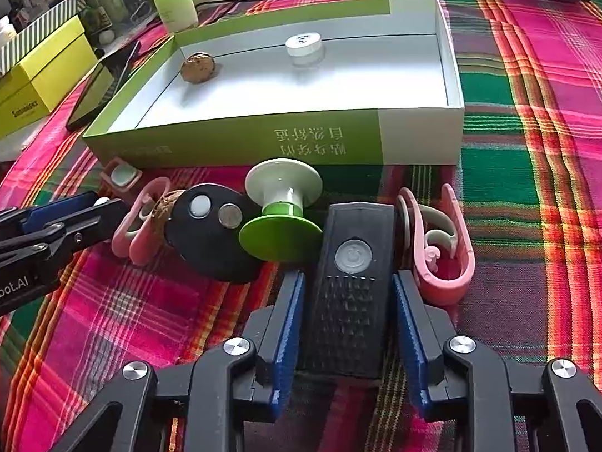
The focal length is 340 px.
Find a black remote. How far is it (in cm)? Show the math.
Position in the image: (349, 295)
Endpoints: (312, 284), (391, 294)
Size in pixels = sqrt((391 - 312)^2 + (294 - 284)^2) = 80 px
Actual size: about 2.7 cm
Distance = focal length * actual size / size in pixels = 340 * 2.7 / 80 = 11.5 cm
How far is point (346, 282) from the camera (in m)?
0.11
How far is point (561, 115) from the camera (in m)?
0.17
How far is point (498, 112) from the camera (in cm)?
18.1
